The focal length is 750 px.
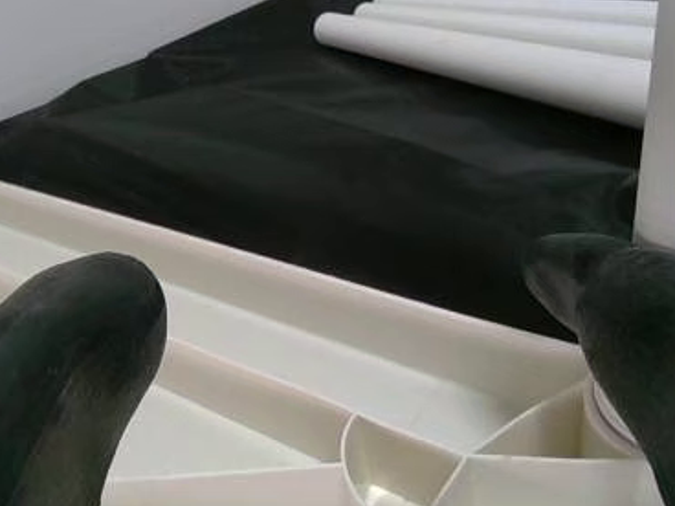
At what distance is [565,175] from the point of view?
14.07 inches

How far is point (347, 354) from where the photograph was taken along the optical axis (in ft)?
0.933

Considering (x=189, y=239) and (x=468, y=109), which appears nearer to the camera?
(x=189, y=239)

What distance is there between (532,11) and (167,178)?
26.9 cm

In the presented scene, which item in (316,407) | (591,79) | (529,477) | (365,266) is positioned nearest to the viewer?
(529,477)

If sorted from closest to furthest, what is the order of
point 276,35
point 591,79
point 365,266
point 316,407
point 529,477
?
point 529,477 → point 316,407 → point 365,266 → point 591,79 → point 276,35

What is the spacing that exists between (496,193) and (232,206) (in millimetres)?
136

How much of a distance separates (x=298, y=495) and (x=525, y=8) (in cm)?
39.7

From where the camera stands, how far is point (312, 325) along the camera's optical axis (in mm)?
296

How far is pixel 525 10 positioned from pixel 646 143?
13.83 inches

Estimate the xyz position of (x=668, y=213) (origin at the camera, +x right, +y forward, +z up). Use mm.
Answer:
(81, 181, 10)

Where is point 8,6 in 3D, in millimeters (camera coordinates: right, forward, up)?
(-229, 503, 173)

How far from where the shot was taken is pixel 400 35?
514 mm

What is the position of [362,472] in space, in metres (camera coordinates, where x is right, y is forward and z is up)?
(0.008, 0.228, -0.067)

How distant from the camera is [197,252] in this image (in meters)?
0.326

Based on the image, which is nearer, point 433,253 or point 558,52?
point 433,253

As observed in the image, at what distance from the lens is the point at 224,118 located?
47.4 cm

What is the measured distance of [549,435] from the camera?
0.222 metres

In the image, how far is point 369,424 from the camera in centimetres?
23.1

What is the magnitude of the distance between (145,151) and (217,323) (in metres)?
0.179

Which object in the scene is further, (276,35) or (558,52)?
(276,35)

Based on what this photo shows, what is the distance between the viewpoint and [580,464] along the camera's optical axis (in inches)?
7.95
